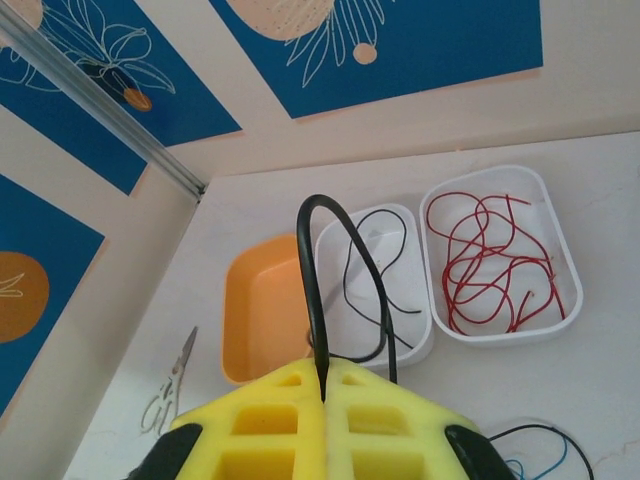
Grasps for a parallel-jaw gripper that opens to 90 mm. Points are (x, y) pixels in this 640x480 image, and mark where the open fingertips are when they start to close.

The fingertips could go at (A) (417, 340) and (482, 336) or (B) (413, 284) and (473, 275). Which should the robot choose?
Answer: B

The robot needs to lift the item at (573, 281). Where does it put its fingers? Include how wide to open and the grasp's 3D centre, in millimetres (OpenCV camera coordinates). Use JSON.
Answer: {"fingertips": [[420, 278], [461, 265]], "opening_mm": 57, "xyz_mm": [168, 44, 535]}

